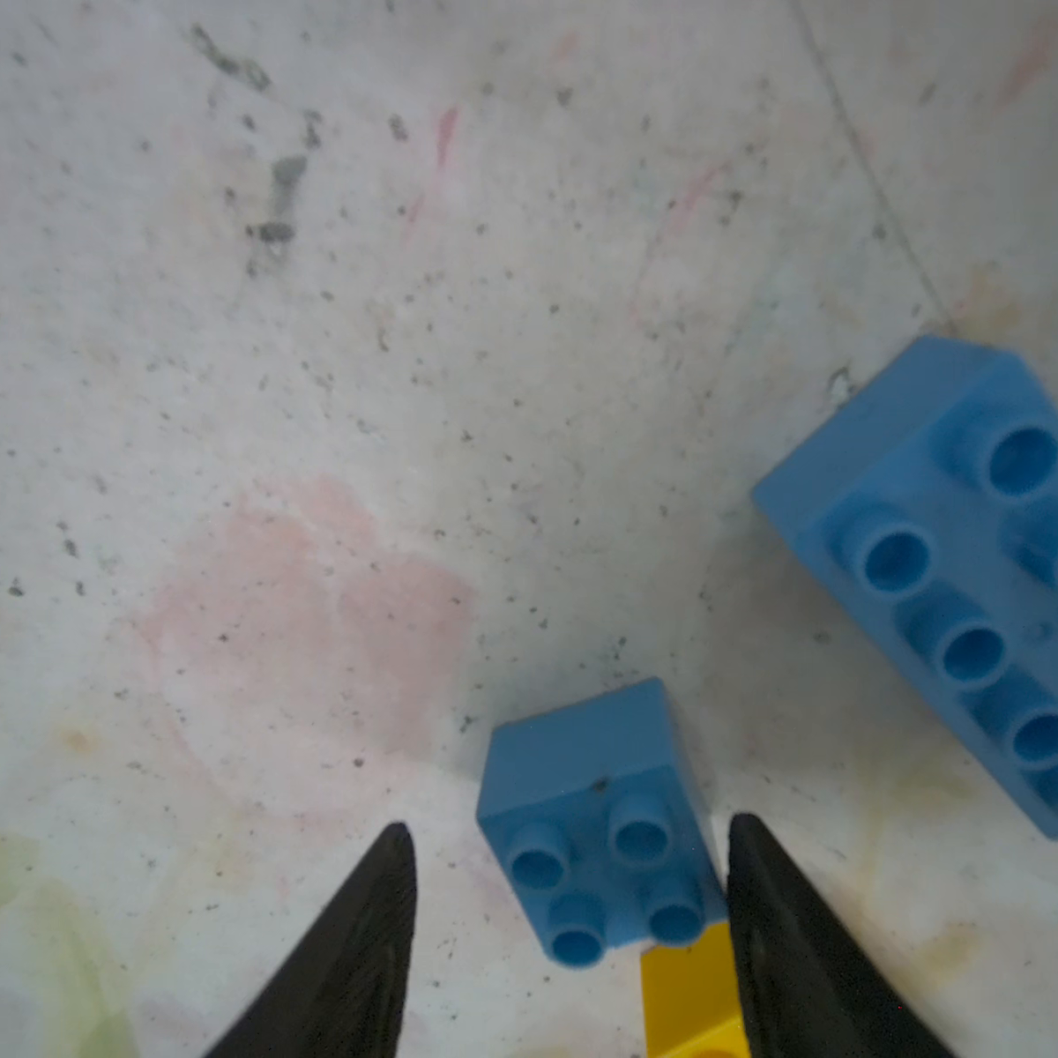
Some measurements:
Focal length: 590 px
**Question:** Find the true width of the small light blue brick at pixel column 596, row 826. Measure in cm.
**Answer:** 3.0 centimetres

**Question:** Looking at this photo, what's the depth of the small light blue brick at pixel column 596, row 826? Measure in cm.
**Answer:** 8.9 centimetres

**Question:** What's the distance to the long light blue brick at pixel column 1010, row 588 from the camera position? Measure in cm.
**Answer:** 7.7 centimetres

